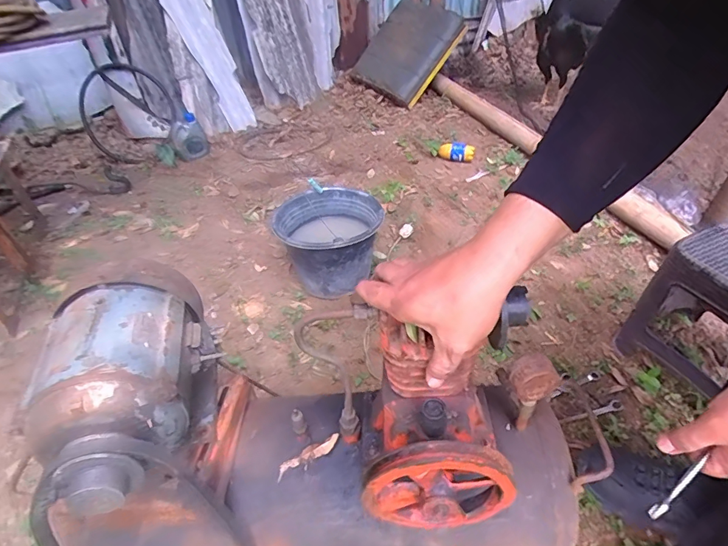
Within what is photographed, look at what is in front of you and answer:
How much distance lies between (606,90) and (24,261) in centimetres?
143.2

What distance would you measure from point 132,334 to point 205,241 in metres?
0.980

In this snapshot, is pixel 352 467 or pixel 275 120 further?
pixel 275 120

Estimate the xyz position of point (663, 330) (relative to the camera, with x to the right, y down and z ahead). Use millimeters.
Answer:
(707, 136, 1037)

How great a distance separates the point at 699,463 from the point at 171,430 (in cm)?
51.4

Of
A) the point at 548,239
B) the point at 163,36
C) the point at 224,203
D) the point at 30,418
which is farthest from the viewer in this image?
the point at 163,36

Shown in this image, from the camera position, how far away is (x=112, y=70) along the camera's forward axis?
1575mm

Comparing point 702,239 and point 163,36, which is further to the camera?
point 163,36

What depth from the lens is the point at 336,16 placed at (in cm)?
198.6

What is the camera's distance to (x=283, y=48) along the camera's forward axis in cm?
192.0

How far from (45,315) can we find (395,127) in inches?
56.00

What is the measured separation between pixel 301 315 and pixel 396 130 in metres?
1.072

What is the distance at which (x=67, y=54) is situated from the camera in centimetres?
153.2

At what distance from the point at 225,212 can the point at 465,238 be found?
802 mm

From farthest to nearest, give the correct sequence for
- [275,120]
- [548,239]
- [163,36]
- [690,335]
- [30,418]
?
[275,120] > [163,36] > [690,335] > [30,418] > [548,239]

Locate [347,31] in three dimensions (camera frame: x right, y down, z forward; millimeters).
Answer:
(-78, -1140, 2075)

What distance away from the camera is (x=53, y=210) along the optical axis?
1449 mm

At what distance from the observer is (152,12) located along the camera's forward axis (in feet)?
5.316

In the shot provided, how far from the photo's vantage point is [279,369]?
1013mm

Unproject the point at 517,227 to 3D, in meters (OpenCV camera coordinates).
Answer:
(0.121, -0.036, 0.346)

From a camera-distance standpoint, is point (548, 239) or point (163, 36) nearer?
point (548, 239)

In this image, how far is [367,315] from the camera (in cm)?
43.1

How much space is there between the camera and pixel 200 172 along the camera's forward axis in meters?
1.680
